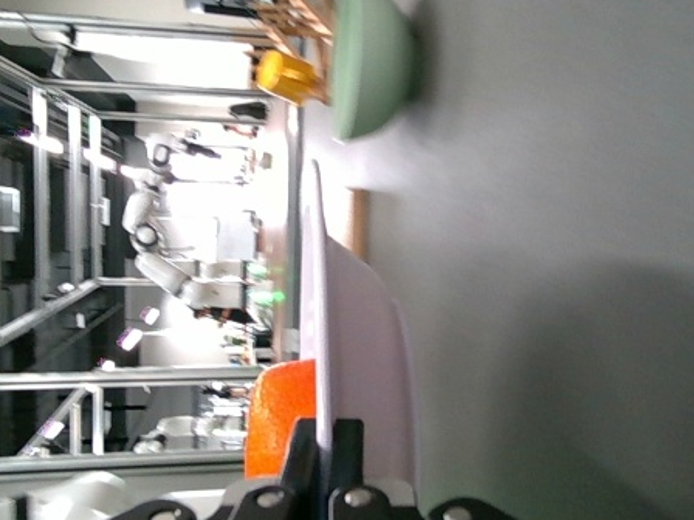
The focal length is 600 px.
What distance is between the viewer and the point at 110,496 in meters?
0.809

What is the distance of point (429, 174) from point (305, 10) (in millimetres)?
643

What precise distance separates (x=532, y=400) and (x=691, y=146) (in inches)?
5.57

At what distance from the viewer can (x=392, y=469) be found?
167 millimetres

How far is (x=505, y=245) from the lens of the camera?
0.314 metres

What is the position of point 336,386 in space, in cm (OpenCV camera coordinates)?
(-0.3, 3.5, 16.7)

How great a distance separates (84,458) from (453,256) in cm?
120.4

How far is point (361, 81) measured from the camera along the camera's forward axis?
45.3 cm

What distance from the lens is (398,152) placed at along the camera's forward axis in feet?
1.756

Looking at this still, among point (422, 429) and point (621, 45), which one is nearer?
point (621, 45)

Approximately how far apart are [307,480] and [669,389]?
129 mm

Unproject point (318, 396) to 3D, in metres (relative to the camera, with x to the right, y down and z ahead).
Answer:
(-0.008, 0.036, 0.158)

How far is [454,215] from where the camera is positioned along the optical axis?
39.3cm

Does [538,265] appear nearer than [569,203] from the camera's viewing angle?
No

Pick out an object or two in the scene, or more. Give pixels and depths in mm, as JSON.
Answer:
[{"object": "orange", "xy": [278, 420], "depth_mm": 220}, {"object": "plate", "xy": [375, 342], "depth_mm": 187}]

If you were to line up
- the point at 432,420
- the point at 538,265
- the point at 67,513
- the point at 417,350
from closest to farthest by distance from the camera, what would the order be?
the point at 538,265 < the point at 432,420 < the point at 417,350 < the point at 67,513

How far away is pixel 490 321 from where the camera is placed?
1.089 ft

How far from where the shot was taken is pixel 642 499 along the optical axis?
20.3 cm
